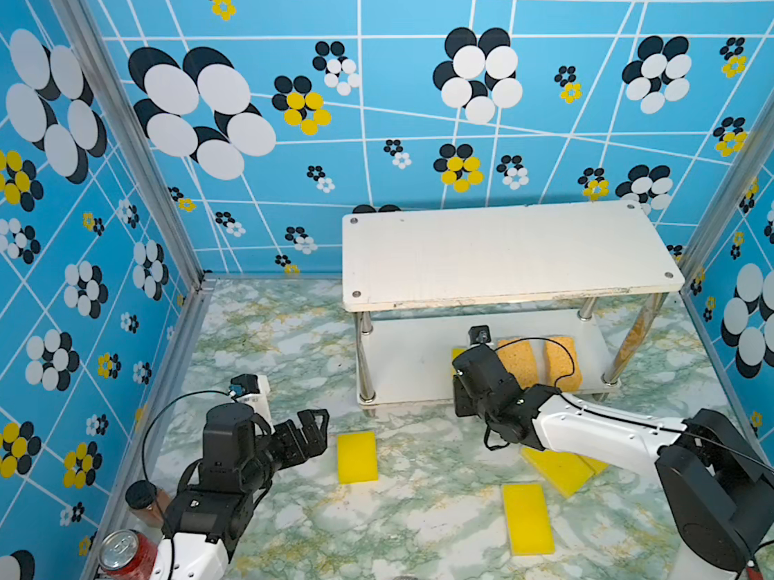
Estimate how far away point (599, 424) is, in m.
0.577
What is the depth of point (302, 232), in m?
1.179
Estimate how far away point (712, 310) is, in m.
1.165
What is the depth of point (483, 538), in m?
0.851
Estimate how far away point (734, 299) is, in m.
1.085
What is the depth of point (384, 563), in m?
0.825
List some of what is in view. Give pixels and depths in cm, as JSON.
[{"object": "yellow sponge", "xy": [526, 506], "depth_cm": 89.5}]
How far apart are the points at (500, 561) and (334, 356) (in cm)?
50.8
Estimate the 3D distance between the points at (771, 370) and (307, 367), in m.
0.922
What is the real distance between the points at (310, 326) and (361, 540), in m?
0.478
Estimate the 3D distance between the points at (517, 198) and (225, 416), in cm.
77.8
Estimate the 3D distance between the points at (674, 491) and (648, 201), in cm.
80.3
